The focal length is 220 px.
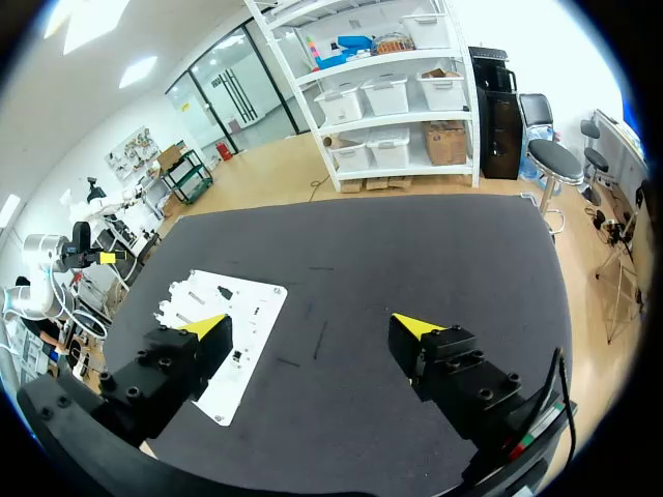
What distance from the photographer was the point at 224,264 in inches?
18.75

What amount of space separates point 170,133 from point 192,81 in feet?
3.69

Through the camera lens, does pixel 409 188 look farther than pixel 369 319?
Yes

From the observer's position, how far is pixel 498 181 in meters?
1.09

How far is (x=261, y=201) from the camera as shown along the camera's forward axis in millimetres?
2048

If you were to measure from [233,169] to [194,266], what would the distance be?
303.3cm

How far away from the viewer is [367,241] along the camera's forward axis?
1.214 ft

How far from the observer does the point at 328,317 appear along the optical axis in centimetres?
30.2

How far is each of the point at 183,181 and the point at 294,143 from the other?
1803 millimetres

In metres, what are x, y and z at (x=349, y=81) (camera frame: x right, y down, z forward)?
(0.228, -1.215, 1.320)

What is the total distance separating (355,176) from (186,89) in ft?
11.85

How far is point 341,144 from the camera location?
1.41 metres

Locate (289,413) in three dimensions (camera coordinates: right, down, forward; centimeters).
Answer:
(-3.9, 22.5, 22.0)

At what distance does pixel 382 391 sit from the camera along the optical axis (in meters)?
0.21

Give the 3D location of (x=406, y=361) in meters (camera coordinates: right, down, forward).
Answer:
(0.040, 0.055, 0.084)

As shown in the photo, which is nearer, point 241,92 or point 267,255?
point 267,255

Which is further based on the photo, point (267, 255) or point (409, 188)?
point (409, 188)

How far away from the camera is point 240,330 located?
0.33 m

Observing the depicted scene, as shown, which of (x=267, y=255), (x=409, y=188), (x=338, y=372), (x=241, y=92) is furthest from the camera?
(x=241, y=92)

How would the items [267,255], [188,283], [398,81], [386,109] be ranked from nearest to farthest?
[267,255], [188,283], [398,81], [386,109]

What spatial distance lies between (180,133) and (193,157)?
2.693 feet

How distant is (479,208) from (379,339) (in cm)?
28.7

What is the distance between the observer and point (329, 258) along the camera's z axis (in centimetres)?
37.5
